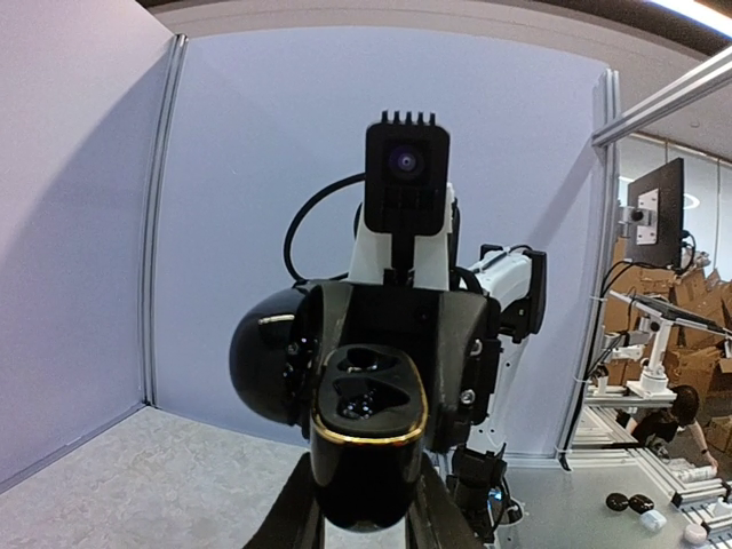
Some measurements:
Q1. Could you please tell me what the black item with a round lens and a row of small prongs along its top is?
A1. A small camera

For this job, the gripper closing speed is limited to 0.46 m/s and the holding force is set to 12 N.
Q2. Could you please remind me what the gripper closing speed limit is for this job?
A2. The gripper closing speed is limited to 0.46 m/s.

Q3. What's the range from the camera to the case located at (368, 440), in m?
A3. 0.063 m.

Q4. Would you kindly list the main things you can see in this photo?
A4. I can see a robot arm with a camera, a glossy black object with a gold line, pale panels with metal framing, a monitor, cardboard boxes, a person and a few small items on a table.

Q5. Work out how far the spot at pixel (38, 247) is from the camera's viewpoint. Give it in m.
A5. 0.521 m.

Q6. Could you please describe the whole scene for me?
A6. A white and black robot arm faces the camera inside a booth of pale panels joined by metal framing, with a glossy black object with a gold line held in front. On the right, beyond the booth, there is other equipment and a mounted monitor, along with a person bending down near a pile of cardboard boxes. A few small black and white items rest on the surface at the lower right.

